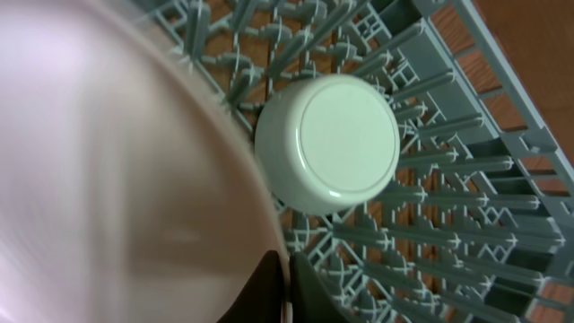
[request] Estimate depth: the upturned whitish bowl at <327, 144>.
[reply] Roughly 203 millimetres.
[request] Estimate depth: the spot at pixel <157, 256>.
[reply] Roughly 132 millimetres.
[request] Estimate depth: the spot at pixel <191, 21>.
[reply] Roughly 234 millimetres.
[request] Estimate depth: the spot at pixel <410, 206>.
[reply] Roughly 336 millimetres.
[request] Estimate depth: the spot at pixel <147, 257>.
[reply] Roughly 133 millimetres.
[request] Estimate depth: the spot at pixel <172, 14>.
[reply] Roughly 247 millimetres.
